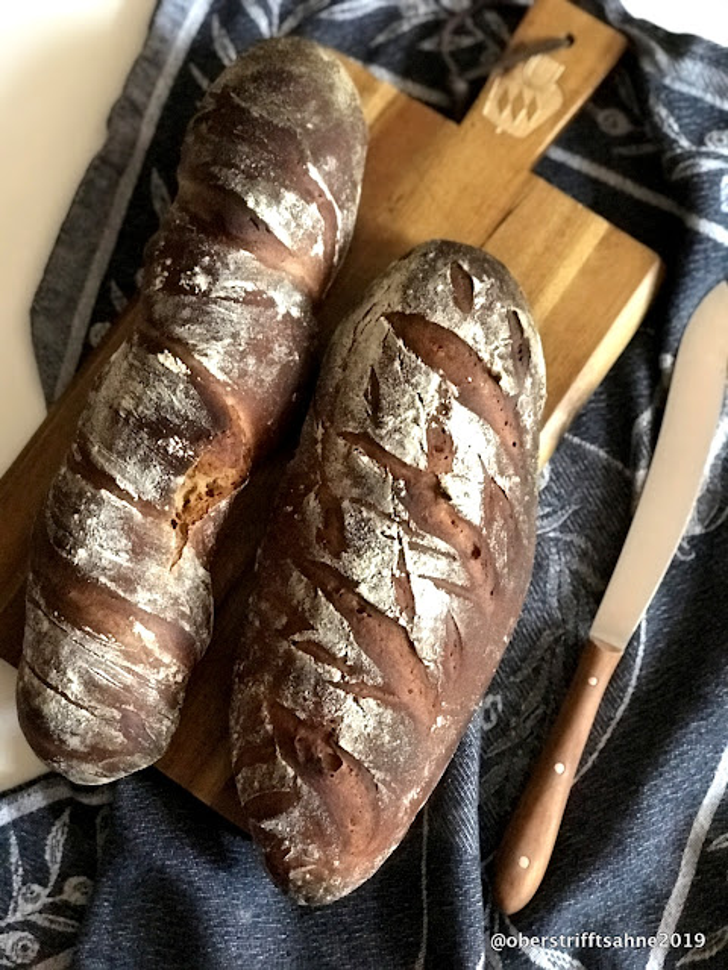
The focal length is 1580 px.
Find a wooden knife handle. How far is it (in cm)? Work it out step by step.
Position in the image: (551, 784)
Edge pixels: (505, 911), (602, 647)
Size in pixels = √((602 - 505)² + (911 - 647)²) = 281 px
Real size ≈ 11.8 cm
Depth = focal length · real size / size in pixels = 1580 · 11.8 / 281 = 66.3 cm
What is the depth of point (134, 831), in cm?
67.1
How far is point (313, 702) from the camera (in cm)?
61.3
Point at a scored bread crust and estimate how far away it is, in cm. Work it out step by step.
Position in the image: (188, 408)
Edge pixels: (61, 772), (316, 44)
Size in pixels = √((316 - 61)² + (772 - 44)²) = 771 px
Real size ≈ 31.3 cm
Depth = focal length · real size / size in pixels = 1580 · 31.3 / 771 = 64.1 cm
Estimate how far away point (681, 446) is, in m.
0.699
